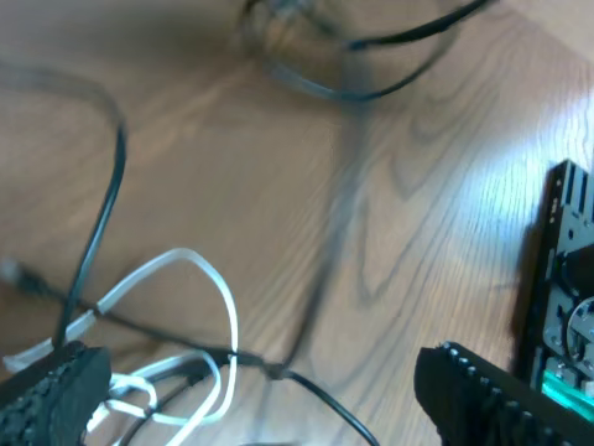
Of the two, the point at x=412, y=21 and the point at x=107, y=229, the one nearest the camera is the point at x=107, y=229.
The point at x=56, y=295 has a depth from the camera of 0.272 m.
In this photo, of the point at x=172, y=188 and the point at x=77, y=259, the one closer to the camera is the point at x=77, y=259.
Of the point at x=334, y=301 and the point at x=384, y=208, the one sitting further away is the point at x=384, y=208.
